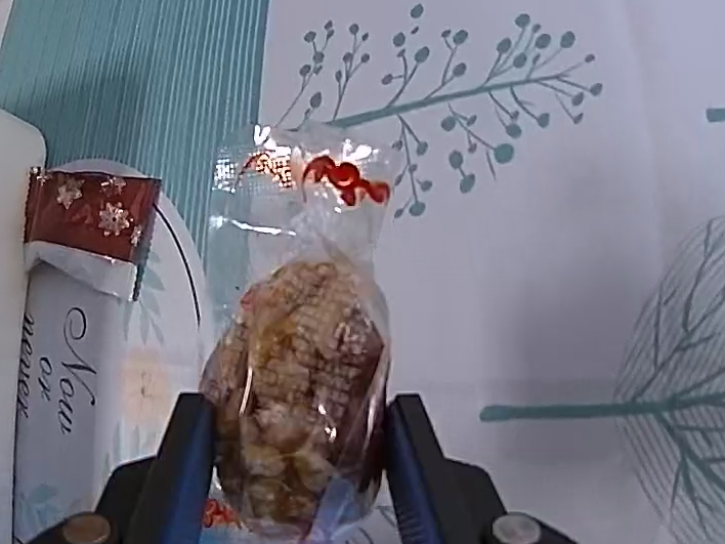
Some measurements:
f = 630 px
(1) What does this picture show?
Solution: A gripper holds a lumpy brown snack in a clear wrapper above a white and teal cloth with plant designs, with a small red and white packet off to the left.
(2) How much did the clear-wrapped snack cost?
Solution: Can't tell from the photo.
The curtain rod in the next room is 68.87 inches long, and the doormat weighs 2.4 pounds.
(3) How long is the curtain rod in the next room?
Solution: The curtain rod is 68.87 inches long.
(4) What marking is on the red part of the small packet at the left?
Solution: Pale snowflake or flower shapes.
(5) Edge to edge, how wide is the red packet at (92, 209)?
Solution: 1.9 inches
